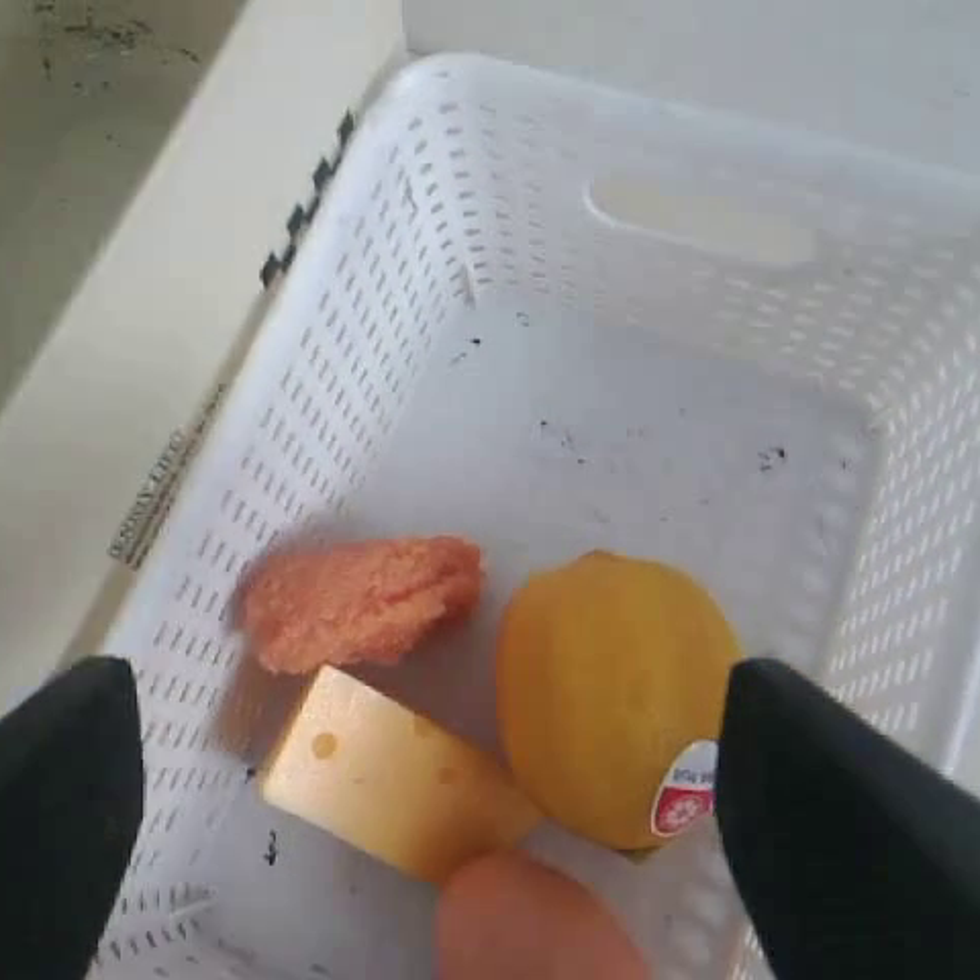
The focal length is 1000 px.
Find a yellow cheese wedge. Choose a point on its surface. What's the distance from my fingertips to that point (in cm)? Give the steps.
Where the fingertips would meet: at (422, 717), depth ≈ 12.0 cm
Yellow cheese wedge: at (360, 766), depth ≈ 22.7 cm
Ahead = object depth − fingertip depth = 22.7 − 12.0 = 10.7 cm
Right of the fingertips ≈ -1.4 cm
Down from the fingertips ≈ 3.9 cm
Distance = √(ahead² + right² + down²) = √(10.7² + (-1.4)² + 3.9²) = 11.5 cm
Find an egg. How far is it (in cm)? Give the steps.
Location: (515, 919)
Edges: (437, 916), (611, 916)
Apparent size = 611 − 437 = 174 px
True size ≈ 3.9 cm
Distance from the camera = focal length × true size ÷ apparent size = 1000 × 3.9 ÷ 174 = 22.4 cm
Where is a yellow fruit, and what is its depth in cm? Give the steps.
Location: (619, 652)
Edges: (570, 828), (641, 559)
Apparent size = √((641 − 570)² + (828 − 559)²) = 278 px
True size ≈ 6.0 cm
Distance from the camera = focal length × true size ÷ apparent size = 1000 × 6.0 ÷ 278 = 21.6 cm
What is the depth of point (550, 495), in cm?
27.9
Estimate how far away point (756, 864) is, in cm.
10.8
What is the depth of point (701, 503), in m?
0.272
